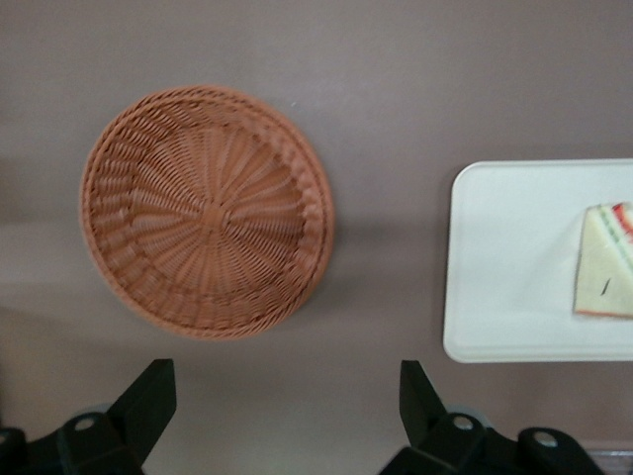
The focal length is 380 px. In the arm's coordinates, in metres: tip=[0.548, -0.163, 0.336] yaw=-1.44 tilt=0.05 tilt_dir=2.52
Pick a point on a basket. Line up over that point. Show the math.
Basket: at (208, 213)
Spot straight below the gripper: (315, 238)
Gap right in the picture ~ -0.135 m
Gap up in the picture ~ 0.026 m
Picture right, in the arm's axes = (cos(yaw), sin(yaw)) = (cos(-1.44), sin(-1.44)) = (0.130, -0.991)
Picture up, in the arm's axes = (-sin(yaw), cos(yaw)) = (0.991, 0.130)
Move = gap right * picture right + gap up * picture up = -0.135 * (0.130, -0.991) + 0.026 * (0.991, 0.130) = (0.008, 0.137) m
Target = tip + move = (0.548, -0.163) + (0.008, 0.137) = (0.556, -0.026) m
Distance to move = sqrt(0.008**2 + 0.137**2) = 0.137 m
Lined up before the move (within 0.02 m)? 0.137 >= 0.02, so no
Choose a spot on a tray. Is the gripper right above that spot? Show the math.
Tray: at (504, 257)
Spot straight below the gripper: (315, 238)
Gap right in the picture ~ 0.239 m
Gap up in the picture ~ -0.037 m
Picture right, in the arm's axes = (cos(yaw), sin(yaw)) = (cos(-1.44), sin(-1.44)) = (0.130, -0.991)
Picture up, in the arm's axes = (-sin(yaw), cos(yaw)) = (0.991, 0.130)
Move = gap right * picture right + gap up * picture up = 0.239 * (0.130, -0.991) + (-0.037) * (0.991, 0.130) = (-0.006, -0.242) m
Target = tip + move = (0.548, -0.163) + (-0.006, -0.242) = (0.542, -0.405) m
Distance to move = sqrt((-0.006)**2 + (-0.242)**2) = 0.242 m
Lined up (within 0.02 m)? 0.242 >= 0.02, so no
